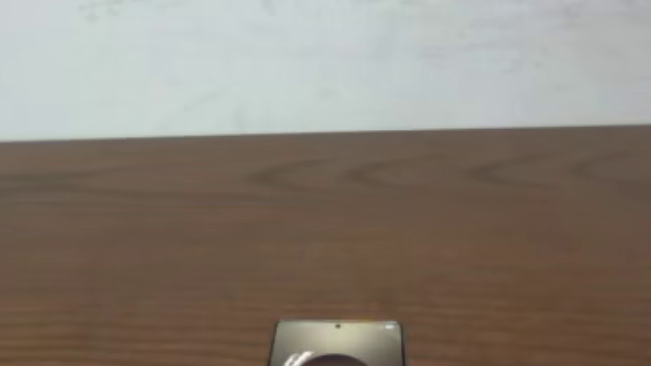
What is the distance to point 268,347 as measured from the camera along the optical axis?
33.7cm

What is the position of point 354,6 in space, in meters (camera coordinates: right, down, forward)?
(0.026, -0.168, 0.568)

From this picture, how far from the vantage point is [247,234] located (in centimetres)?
44.7

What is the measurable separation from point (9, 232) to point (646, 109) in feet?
2.087

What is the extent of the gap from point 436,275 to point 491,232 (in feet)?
0.243

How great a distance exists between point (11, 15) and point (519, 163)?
1.649 ft

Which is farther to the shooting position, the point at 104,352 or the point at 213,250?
the point at 213,250

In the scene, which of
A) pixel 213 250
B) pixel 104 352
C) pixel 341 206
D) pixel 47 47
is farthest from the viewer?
pixel 47 47

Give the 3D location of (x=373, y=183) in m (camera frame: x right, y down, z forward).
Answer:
(0.042, 0.001, 0.524)

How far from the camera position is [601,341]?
344 mm

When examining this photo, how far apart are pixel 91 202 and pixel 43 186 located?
6.4cm

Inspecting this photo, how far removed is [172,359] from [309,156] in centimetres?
28.4

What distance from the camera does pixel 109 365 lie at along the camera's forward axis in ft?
1.057

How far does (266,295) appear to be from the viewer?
380 mm

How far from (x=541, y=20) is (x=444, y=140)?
14.7cm

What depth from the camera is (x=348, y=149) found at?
0.587m

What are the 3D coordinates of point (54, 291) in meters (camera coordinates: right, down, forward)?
(-0.185, 0.074, 0.383)

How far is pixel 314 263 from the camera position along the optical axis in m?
0.413

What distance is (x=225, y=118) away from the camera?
0.609 metres

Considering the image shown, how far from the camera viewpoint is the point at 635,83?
625mm

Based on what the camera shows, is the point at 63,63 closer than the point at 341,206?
No

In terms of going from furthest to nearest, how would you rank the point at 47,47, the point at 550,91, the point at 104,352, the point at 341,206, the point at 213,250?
the point at 550,91 > the point at 47,47 > the point at 341,206 > the point at 213,250 > the point at 104,352

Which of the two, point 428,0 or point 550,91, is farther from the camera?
point 550,91
